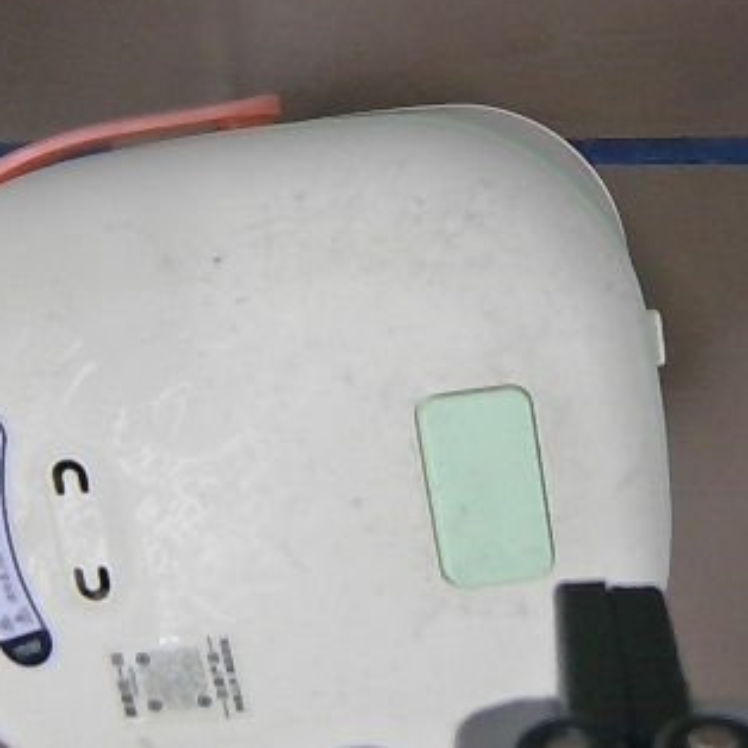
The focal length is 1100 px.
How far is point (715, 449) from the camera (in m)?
0.43
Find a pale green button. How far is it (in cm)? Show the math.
Pixel: (487, 496)
Edge pixels: (471, 392), (499, 583)
Size in pixels = √((499 − 471)² + (583 − 392)²) = 193 px
Real size ≈ 4.5 cm
Depth = focal length × real size ÷ size in pixels = 1100 × 4.5 ÷ 193 = 25.6 cm
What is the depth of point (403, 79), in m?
0.42
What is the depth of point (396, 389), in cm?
24.1
